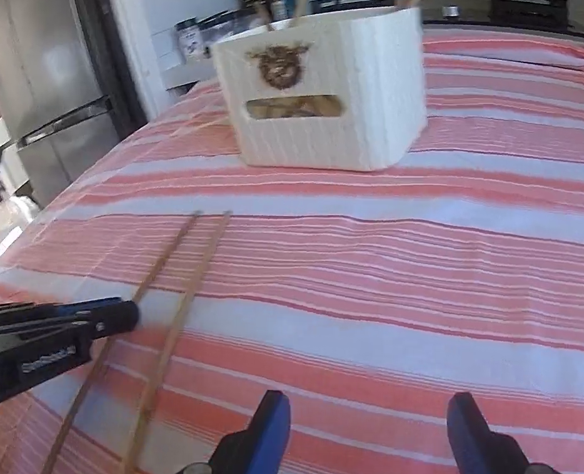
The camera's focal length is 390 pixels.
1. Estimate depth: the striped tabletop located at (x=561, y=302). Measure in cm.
About 15.6 centimeters.
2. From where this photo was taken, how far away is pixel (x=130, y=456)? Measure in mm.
About 150 millimeters.
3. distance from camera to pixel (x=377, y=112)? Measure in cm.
About 26.9 centimeters.
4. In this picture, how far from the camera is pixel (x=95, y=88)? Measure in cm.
About 91.4 centimeters.
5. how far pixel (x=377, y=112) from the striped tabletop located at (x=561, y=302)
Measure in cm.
About 18.3 centimeters.
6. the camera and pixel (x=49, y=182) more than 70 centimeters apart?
Yes.
